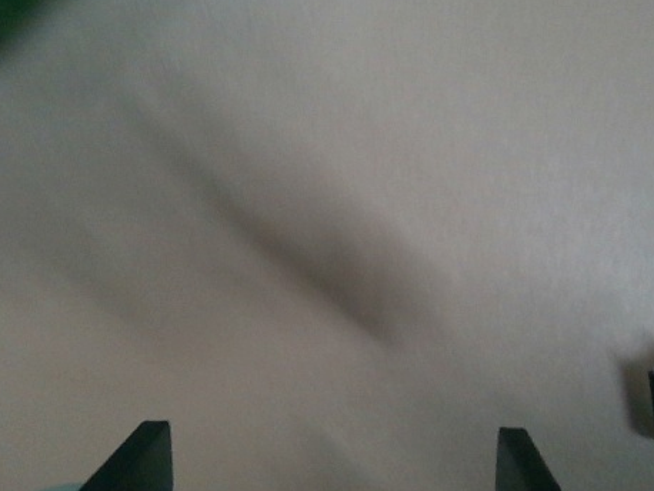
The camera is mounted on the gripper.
The estimated depth of the spot at pixel 9,390 from the camera is 230 mm.
The photo places the spot at pixel 354,303 at a depth of 207 mm.
Between the spot at pixel 613,3 and the spot at pixel 487,371, the nearer to the camera turns out to be the spot at pixel 613,3.
The scene depth at the spot at pixel 320,438 is 221 mm.
